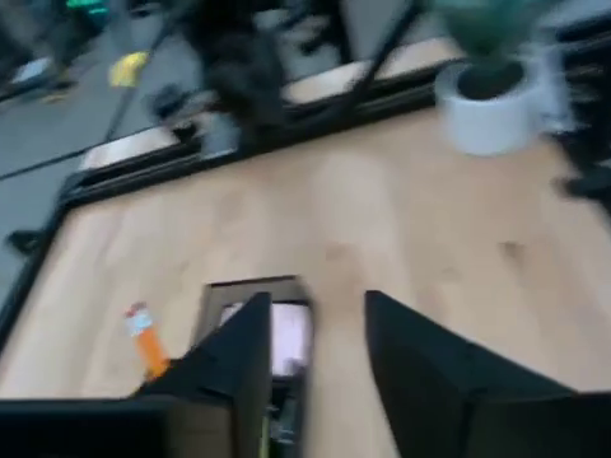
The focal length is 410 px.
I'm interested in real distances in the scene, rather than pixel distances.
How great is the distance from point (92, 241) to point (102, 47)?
13.154 feet

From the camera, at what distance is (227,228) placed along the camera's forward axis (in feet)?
1.79

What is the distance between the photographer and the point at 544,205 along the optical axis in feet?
1.41

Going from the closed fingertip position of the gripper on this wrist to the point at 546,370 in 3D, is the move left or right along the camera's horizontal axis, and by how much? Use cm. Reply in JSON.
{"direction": "right", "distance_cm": 18.7}

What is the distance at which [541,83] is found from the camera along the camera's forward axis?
46.3 centimetres

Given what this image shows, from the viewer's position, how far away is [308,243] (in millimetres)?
489

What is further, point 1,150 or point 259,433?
point 1,150

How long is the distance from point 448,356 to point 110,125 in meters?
3.11

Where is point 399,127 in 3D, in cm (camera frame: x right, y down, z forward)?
(12.6, -13.7, 57.1)

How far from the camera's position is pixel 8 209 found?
246.8 cm

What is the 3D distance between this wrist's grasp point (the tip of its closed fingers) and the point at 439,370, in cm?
4.7

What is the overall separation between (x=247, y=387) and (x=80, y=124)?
338.5cm

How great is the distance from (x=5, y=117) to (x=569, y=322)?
4389 mm

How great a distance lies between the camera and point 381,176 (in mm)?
523

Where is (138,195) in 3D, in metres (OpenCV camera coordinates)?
(-0.276, -0.056, 0.659)

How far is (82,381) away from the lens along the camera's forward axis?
456 millimetres

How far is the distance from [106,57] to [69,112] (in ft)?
2.67

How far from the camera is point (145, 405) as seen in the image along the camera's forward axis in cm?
3.4

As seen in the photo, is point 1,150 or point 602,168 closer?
point 602,168

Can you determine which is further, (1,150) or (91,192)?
(1,150)

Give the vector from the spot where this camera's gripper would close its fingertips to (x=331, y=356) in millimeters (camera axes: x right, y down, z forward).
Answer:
(22, 101, 282)

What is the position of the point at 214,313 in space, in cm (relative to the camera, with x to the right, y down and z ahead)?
(-9.5, 8.8, 42.0)

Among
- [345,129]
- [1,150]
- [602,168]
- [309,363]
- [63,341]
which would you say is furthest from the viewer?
[1,150]

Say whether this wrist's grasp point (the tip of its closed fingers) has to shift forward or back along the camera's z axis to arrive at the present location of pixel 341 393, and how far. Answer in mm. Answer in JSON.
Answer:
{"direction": "forward", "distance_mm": 258}

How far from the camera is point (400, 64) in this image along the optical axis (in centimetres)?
63.5

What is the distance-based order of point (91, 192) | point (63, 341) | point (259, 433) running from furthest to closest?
1. point (91, 192)
2. point (63, 341)
3. point (259, 433)

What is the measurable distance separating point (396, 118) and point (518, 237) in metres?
0.25
